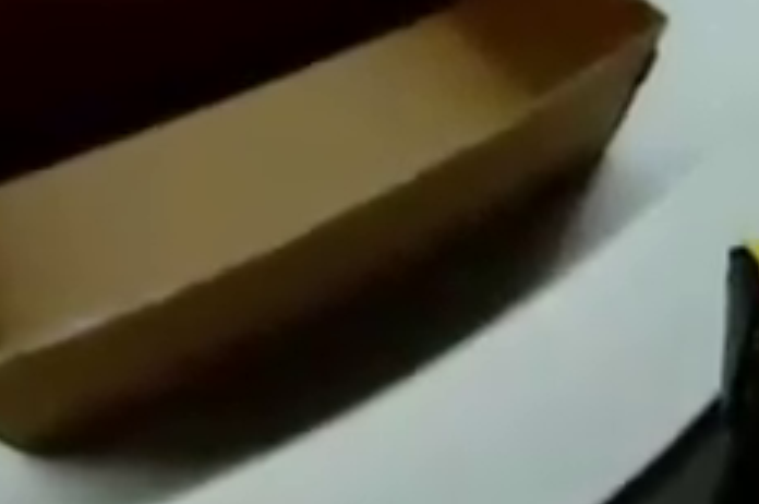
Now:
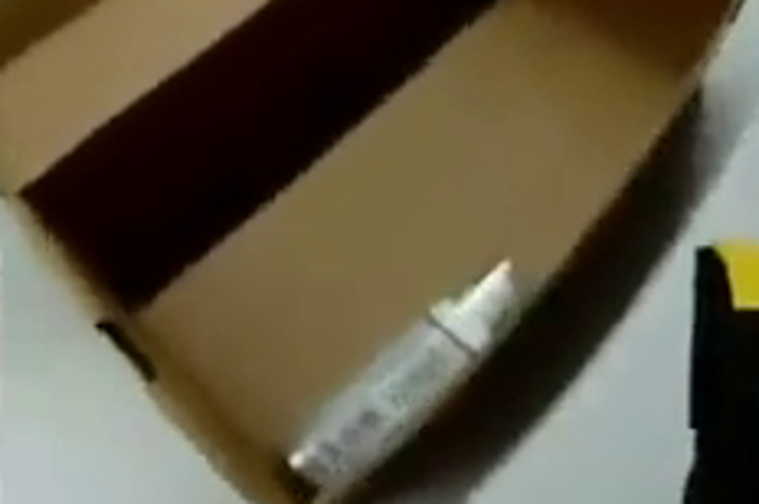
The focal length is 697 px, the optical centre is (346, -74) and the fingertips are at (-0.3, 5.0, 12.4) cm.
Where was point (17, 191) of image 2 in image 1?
out of view
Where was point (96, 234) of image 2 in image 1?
out of view
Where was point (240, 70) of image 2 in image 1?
out of view
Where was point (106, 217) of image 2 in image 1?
out of view
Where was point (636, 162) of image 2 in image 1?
[450, 173]
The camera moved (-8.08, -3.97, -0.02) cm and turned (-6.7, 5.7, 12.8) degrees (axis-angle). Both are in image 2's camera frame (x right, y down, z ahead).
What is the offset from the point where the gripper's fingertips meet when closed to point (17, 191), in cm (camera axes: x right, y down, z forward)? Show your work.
Same point in image 1: out of view, so can't triangulate
Depth: about 22.3 cm
Right of the camera: about -12.1 cm
Down from the camera: about 9.8 cm
Offset = (right, down, depth) - fingertips = (-12.1, 9.8, 22.3) - (-0.3, 5.0, 12.4) = (-11.8, 4.8, 9.9) cm
Between the fingers? no
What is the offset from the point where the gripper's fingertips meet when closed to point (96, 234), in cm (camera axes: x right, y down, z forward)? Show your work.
Same point in image 1: out of view, so can't triangulate
Depth: about 25.5 cm
Right of the camera: about -10.3 cm
Down from the camera: about 12.7 cm
Offset = (right, down, depth) - fingertips = (-10.3, 12.7, 25.5) - (-0.3, 5.0, 12.4) = (-10.0, 7.7, 13.1) cm
Between the fingers? no
